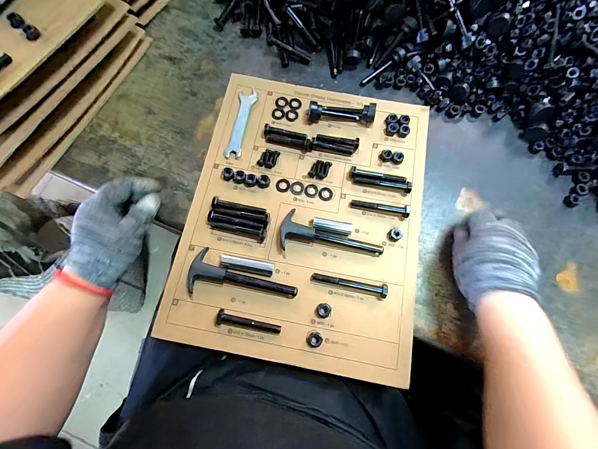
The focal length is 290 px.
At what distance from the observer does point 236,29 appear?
1.568 feet

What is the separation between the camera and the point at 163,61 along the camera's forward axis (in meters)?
0.456

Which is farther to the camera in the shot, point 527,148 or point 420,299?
point 527,148

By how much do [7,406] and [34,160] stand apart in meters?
0.291

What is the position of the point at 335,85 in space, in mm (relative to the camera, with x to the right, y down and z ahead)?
(57, -213, 453)

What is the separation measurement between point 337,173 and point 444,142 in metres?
0.171

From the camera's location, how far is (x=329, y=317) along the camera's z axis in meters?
0.354

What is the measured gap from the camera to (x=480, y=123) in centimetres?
44.5

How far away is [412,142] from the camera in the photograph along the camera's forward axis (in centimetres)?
42.6

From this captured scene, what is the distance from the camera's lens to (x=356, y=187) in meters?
0.405

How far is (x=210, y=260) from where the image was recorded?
37.1cm

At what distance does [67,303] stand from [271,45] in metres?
0.449

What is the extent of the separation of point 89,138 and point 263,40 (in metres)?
0.303

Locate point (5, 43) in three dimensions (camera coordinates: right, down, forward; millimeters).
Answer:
(-347, -213, 347)

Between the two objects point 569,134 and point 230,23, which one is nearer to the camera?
point 569,134

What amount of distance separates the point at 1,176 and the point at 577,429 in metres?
0.643

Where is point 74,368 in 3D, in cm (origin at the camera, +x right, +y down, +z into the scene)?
(-23.4, 15.1, 30.7)

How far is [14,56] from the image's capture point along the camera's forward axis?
345 millimetres

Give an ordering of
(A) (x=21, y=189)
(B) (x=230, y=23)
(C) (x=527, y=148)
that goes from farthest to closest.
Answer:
1. (B) (x=230, y=23)
2. (C) (x=527, y=148)
3. (A) (x=21, y=189)

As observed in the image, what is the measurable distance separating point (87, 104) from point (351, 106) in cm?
38.2

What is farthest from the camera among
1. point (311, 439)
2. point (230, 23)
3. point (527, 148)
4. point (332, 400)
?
point (230, 23)

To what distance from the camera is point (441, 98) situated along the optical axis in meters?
0.442

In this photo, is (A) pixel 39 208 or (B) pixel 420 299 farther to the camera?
(A) pixel 39 208
